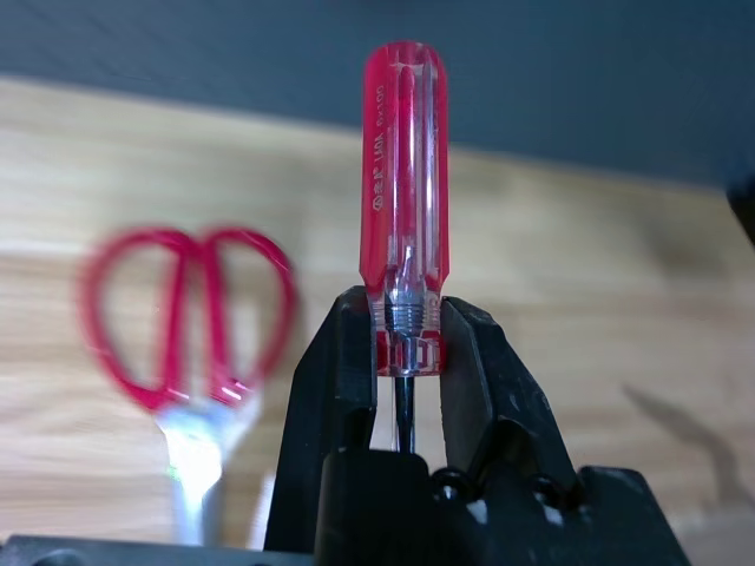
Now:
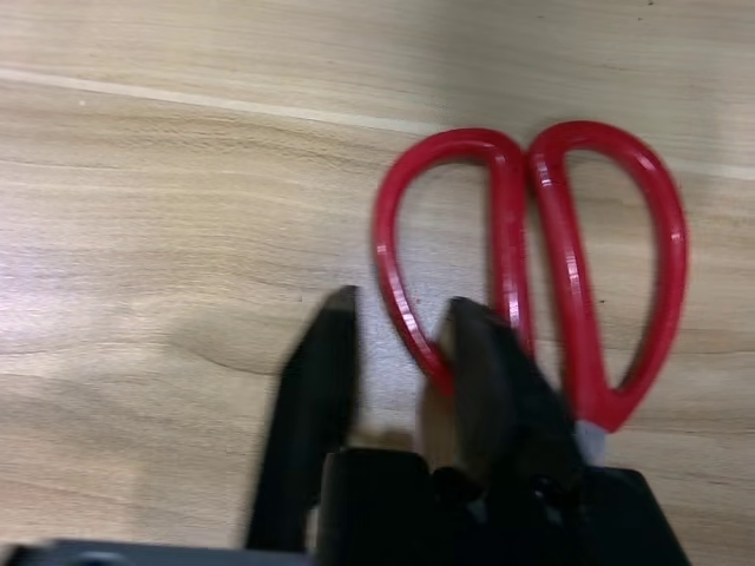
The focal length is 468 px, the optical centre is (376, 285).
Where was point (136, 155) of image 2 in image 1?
out of view
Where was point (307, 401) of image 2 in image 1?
on the gripper
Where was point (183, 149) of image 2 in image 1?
out of view
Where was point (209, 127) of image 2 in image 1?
out of view
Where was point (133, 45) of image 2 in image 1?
out of view
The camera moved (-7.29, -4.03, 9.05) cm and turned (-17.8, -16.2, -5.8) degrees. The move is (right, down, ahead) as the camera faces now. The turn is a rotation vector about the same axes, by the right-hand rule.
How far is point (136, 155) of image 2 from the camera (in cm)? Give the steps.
Match in image 1: out of view, so can't triangulate
Depth by eye ≈ 12.7 cm
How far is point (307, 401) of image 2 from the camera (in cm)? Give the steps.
Match in image 1: it moves with the camera, so can't triangulate
Depth by eye ≈ 8.2 cm
